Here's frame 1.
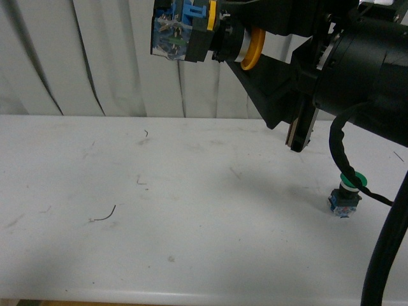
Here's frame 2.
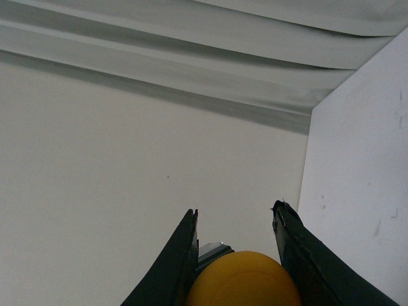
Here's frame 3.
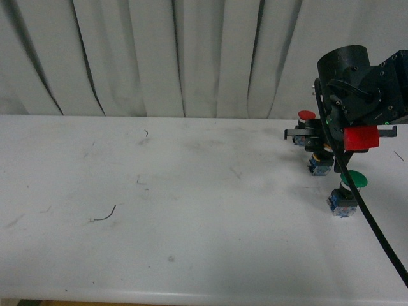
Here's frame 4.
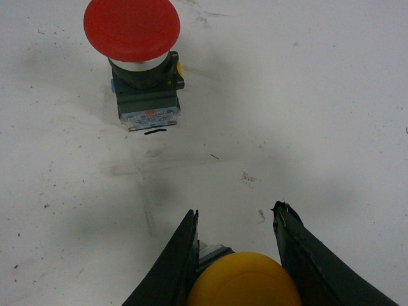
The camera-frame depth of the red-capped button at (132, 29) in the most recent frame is 4 inches.
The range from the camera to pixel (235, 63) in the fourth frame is 8 inches.
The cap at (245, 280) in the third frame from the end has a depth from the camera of 3 inches.
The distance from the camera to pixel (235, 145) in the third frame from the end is 32 inches.
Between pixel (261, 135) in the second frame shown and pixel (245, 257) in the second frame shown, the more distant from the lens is pixel (261, 135) in the second frame shown.
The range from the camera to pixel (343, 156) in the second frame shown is 23 inches.
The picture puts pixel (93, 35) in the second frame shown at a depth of 24 inches.
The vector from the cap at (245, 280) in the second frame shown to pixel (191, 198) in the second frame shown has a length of 28 inches.
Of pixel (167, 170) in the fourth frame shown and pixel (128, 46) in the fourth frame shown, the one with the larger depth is pixel (167, 170) in the fourth frame shown.
